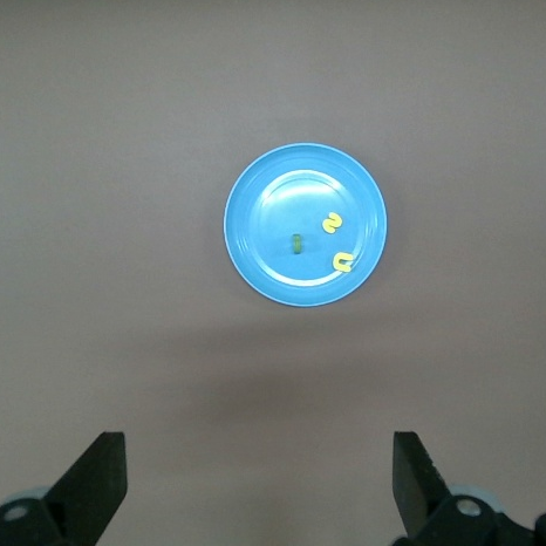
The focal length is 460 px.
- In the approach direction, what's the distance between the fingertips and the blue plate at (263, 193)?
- roughly 41 cm
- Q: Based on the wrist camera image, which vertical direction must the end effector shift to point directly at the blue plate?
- up
